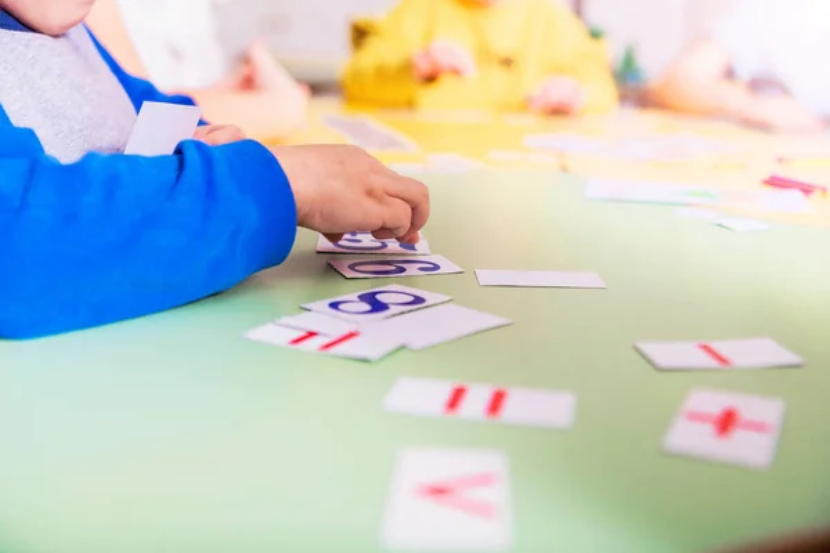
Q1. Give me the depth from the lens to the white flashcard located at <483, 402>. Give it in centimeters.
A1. Estimated at 55.3 cm.

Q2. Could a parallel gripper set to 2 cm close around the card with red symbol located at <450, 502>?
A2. no

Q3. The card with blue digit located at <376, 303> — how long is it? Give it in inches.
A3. It's 2.9 in long.

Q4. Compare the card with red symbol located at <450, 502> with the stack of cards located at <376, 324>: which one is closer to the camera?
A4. The card with red symbol is in front.

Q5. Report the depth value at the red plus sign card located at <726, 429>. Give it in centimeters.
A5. About 52.9 cm.

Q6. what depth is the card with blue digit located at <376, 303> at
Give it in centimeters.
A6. Close to 66.9 cm.

